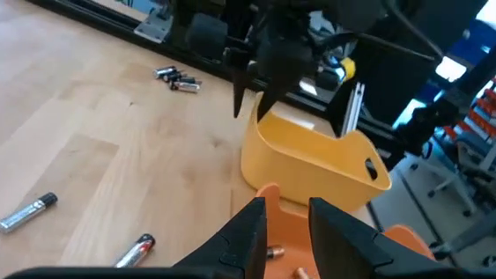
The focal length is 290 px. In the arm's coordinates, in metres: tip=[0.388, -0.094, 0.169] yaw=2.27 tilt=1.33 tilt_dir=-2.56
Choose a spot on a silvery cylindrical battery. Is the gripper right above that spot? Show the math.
Silvery cylindrical battery: pixel (24, 215)
Spot straight below the gripper: below the image
Offset right in the image ≈ -0.143 m
Offset up in the image ≈ 0.082 m
Image right, in the arm's axes = (cos(yaw), sin(yaw)) = (cos(2.27), sin(2.27)) = (-0.644, 0.765)
Image up, in the arm's axes = (-sin(yaw), cos(yaw)) = (-0.765, -0.644)
Move = offset right × image right + offset up × image up = -0.143 × (-0.644, 0.765) + 0.082 × (-0.765, -0.644) = (0.029, -0.162) m
New position = tip + move = (0.388, -0.094) + (0.029, -0.162) = (0.417, -0.256) m
Distance to move = √(0.029² + (-0.162)²) = 0.165 m
Lined up (within 0.02 m)? 0.165 ≥ 0.02, so no
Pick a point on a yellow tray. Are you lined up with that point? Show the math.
Yellow tray: pixel (320, 166)
Spot straight below the gripper: below the image
Offset right in the image ≈ 0.109 m
Offset up in the image ≈ 0.196 m
Image right, in the arm's axes = (cos(yaw), sin(yaw)) = (cos(2.27), sin(2.27)) = (-0.644, 0.765)
Image up, in the arm's axes = (-sin(yaw), cos(yaw)) = (-0.765, -0.644)
Move = offset right × image right + offset up × image up = 0.109 × (-0.644, 0.765) + 0.196 × (-0.765, -0.644) = (-0.220, -0.043) m
New position = tip + move = (0.388, -0.094) + (-0.220, -0.043) = (0.168, -0.137) m
Distance to move = √((-0.220)² + (-0.043)²) = 0.224 m
Lined up (within 0.02 m)? 0.224 ≥ 0.02, so no
